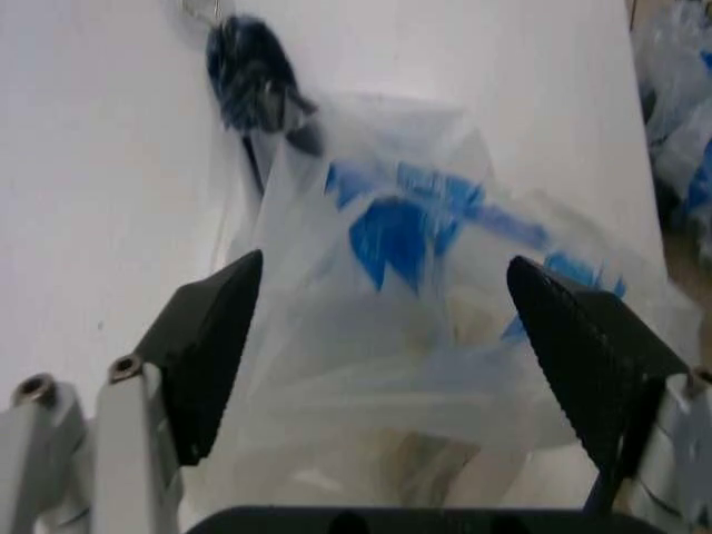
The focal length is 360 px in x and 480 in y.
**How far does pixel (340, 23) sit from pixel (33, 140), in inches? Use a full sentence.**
The straight-line distance between pixel (33, 140) and pixel (340, 23) is 7.6 in.

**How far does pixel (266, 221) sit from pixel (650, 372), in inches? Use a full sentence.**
The straight-line distance between pixel (650, 372) and pixel (266, 221) is 7.9 in.

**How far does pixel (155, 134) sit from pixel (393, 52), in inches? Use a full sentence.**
The straight-line distance between pixel (393, 52) and pixel (155, 134) is 7.1 in.

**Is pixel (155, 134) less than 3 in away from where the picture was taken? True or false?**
False

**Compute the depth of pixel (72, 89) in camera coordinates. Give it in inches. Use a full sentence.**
The estimated depth of pixel (72, 89) from the camera is 7.3 in.

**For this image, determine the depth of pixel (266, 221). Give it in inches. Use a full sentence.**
The photo places pixel (266, 221) at a depth of 9.2 in.

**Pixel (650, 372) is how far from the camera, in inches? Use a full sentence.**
Pixel (650, 372) appears at a camera distance of 3.1 in.

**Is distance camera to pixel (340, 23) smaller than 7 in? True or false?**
False

